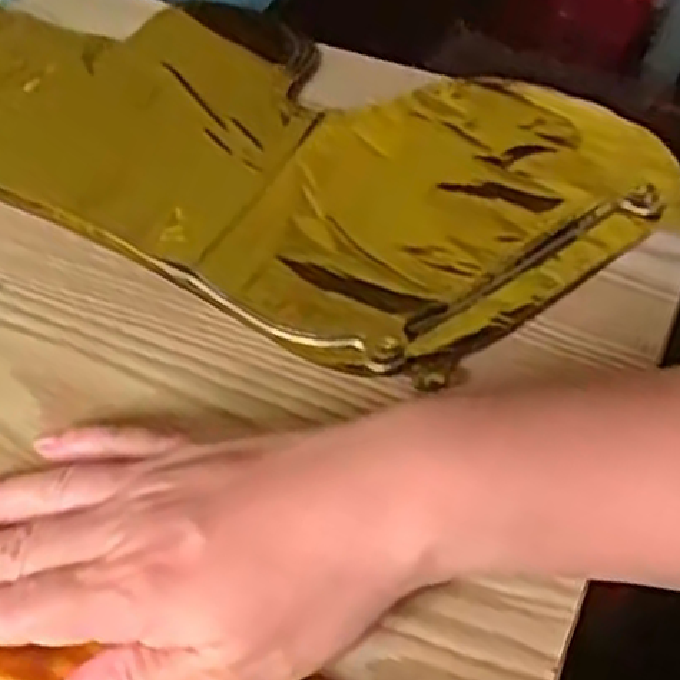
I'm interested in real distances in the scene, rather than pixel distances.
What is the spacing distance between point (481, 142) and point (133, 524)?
0.28 meters

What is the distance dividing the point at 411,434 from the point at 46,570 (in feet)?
0.38

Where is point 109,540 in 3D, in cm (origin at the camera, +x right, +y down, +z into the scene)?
(-6.9, 5.9, 30.6)

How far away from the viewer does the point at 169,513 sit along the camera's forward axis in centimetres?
30.2

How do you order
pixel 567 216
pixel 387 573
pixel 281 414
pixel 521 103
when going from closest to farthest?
pixel 387 573 < pixel 281 414 < pixel 567 216 < pixel 521 103

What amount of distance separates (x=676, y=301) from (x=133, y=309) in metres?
0.23

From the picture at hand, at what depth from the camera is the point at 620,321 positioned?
429mm

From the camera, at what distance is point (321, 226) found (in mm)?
457

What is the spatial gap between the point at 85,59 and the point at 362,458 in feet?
1.17

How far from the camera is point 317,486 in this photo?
11.52 inches

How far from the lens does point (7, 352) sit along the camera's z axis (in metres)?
0.41

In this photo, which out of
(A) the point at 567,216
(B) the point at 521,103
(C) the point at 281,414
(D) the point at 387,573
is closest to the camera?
(D) the point at 387,573

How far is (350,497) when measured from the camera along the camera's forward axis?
0.949 feet

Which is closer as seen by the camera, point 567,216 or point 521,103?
point 567,216

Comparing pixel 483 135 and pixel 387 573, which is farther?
pixel 483 135

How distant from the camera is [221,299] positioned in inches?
16.83

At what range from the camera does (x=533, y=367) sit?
0.41 m

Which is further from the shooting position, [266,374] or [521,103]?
[521,103]

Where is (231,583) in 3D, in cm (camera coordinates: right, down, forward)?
(-3.0, 6.8, 28.9)

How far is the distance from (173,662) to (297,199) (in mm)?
234

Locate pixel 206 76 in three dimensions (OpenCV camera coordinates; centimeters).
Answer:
(-7.2, -14.2, 54.5)

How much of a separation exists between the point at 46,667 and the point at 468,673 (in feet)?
0.43

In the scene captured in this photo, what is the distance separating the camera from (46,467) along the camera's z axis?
13.90 inches
